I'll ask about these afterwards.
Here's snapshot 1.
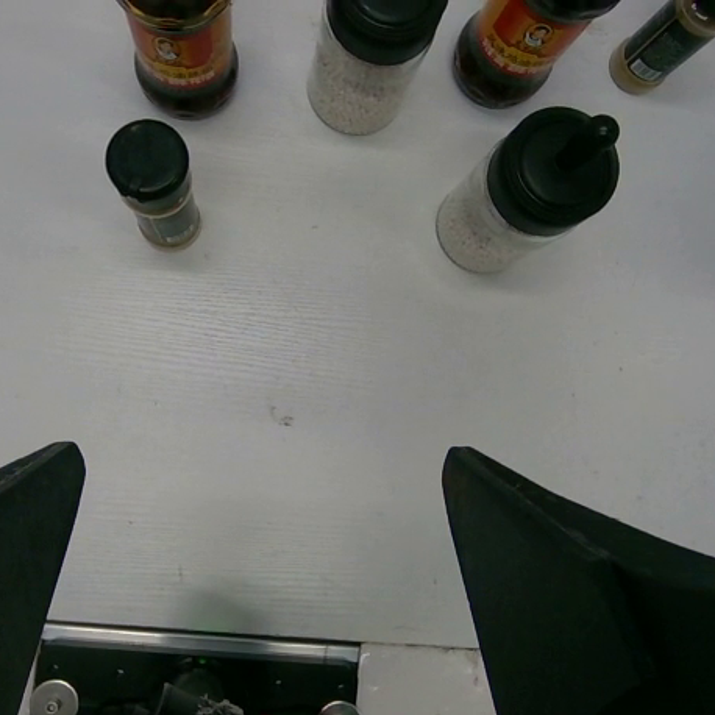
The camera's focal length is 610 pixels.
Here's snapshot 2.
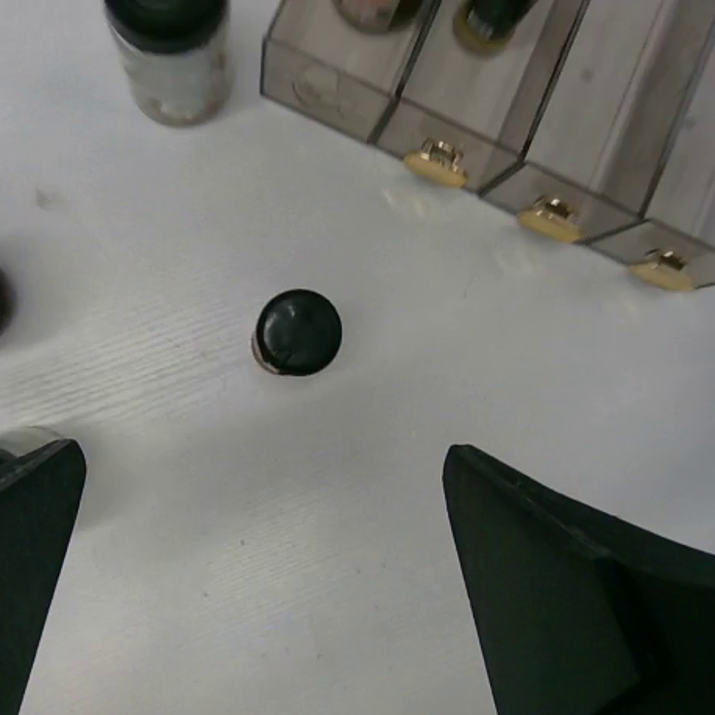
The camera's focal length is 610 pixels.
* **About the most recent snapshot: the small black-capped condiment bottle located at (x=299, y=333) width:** 4.1 cm
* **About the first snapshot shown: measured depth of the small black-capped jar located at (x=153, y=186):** 29.2 cm
